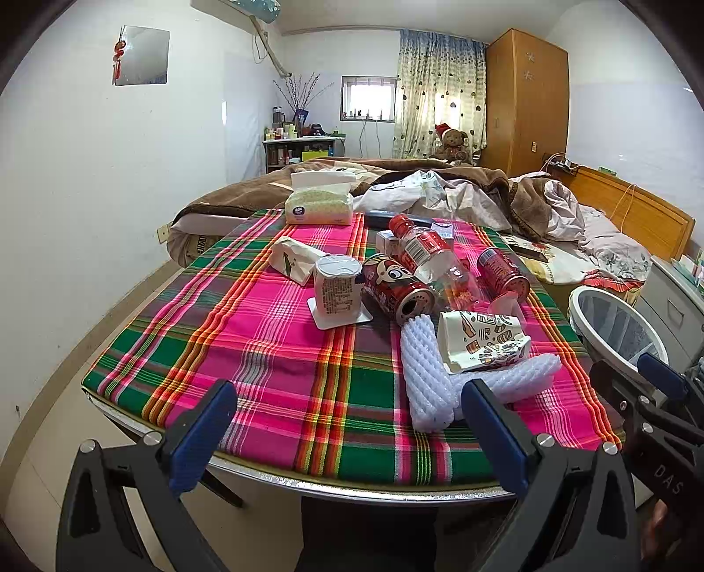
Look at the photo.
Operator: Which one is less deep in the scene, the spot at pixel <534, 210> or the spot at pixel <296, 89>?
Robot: The spot at pixel <534, 210>.
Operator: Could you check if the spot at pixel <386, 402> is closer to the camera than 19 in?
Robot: Yes.
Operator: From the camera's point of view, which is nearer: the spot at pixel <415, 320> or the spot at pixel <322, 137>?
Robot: The spot at pixel <415, 320>.
